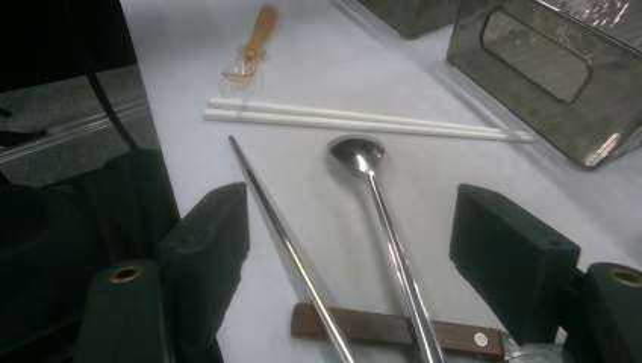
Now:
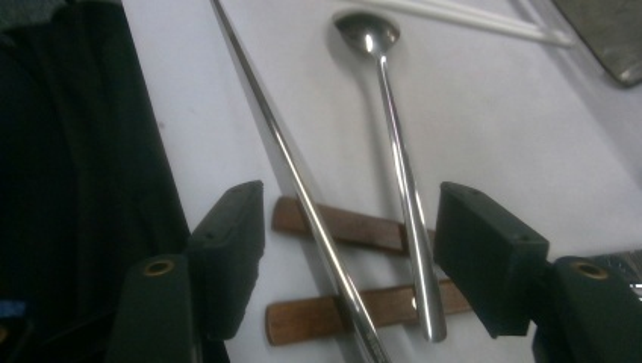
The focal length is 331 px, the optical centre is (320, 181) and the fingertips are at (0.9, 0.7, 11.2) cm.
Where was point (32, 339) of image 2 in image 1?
out of view
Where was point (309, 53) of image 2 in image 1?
[312, 177]
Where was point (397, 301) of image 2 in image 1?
out of view
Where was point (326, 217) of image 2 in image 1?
[338, 318]
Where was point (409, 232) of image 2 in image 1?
[415, 325]
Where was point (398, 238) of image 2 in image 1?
[407, 332]
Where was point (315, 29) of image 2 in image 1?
[315, 157]
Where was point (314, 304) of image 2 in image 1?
out of view
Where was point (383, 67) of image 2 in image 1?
[372, 178]
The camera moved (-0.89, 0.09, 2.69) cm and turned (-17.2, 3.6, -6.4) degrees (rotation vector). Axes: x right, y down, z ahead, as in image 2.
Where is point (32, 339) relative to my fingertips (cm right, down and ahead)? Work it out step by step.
Same point in image 1: out of view, so can't triangulate
Depth ≈ 16.1 cm
Right of the camera = (x − centre x) × depth ÷ focal length = (32 − 320) × 16.1 ÷ 331 = -14.0 cm
Down from the camera = (y − centre y) × depth ÷ focal length = (339 − 181) × 16.1 ÷ 331 = 7.7 cm
Offset = (right, down, depth) − fingertips = (-14.0, 7.7, 16.1) − (0.9, 0.7, 11.2) = (-14.9, 7.0, 4.9) cm
Would closing now pinch that exact spot? no
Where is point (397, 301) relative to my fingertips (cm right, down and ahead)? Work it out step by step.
Same point in image 1: out of view, so can't triangulate
Depth ≈ 13.2 cm
Right of the camera = (x − centre x) × depth ÷ focal length = (397 − 320) × 13.2 ÷ 331 = 3.1 cm
Down from the camera = (y − centre y) × depth ÷ focal length = (301 − 181) × 13.2 ÷ 331 = 4.8 cm
Offset = (right, down, depth) − fingertips = (3.1, 4.8, 13.2) − (0.9, 0.7, 11.2) = (2.2, 4.1, 2.0) cm
Would closing now pinch that exact spot? no
